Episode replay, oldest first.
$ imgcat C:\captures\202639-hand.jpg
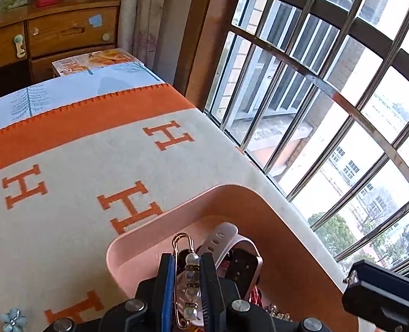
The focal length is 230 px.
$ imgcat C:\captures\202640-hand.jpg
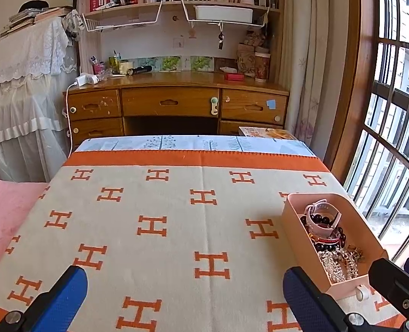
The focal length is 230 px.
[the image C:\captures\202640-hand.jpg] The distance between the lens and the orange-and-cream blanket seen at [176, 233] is 335 mm.
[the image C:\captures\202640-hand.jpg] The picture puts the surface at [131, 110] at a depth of 1136 mm.
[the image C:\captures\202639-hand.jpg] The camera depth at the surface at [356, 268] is 110 mm.
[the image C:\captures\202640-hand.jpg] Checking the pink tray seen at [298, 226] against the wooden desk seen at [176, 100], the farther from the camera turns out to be the wooden desk.
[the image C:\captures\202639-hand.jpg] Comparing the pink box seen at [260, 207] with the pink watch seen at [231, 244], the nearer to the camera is the pink watch.
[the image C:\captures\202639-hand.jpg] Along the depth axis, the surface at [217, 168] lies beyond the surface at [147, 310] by 192 mm.
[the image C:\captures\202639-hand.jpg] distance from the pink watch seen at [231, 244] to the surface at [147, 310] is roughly 67 mm
